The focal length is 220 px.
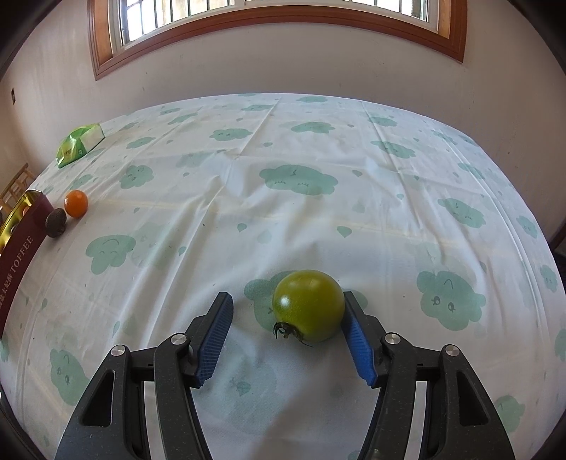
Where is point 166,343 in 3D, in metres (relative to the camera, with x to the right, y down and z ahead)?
(-0.046, 0.040, 0.069)

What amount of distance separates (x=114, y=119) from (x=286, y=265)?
2.586 feet

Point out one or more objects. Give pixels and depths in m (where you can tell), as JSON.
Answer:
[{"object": "dark fruit", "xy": [56, 222]}, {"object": "loose green tomato", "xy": [309, 305], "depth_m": 0.097}, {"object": "small orange fruit", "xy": [76, 202]}, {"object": "tablecloth", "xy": [354, 219], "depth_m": 0.168}]

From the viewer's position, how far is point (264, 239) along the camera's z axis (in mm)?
156

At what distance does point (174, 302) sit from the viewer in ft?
0.407

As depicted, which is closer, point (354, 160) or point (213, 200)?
point (213, 200)

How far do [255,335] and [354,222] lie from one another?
112 millimetres

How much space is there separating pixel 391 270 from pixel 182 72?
0.900 meters

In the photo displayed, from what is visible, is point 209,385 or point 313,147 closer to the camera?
point 209,385

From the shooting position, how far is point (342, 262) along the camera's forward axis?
0.143 m

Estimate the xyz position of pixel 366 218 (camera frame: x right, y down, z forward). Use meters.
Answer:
(0.068, -0.018, 0.169)

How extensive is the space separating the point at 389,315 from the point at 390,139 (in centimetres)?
27.3

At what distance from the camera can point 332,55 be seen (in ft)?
1.575

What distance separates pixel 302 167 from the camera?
215mm

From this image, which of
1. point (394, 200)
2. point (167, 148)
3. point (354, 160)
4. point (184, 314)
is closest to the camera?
point (184, 314)

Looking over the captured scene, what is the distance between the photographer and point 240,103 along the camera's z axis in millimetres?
388

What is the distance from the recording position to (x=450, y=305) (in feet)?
0.383

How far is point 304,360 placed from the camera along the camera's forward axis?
0.104 metres
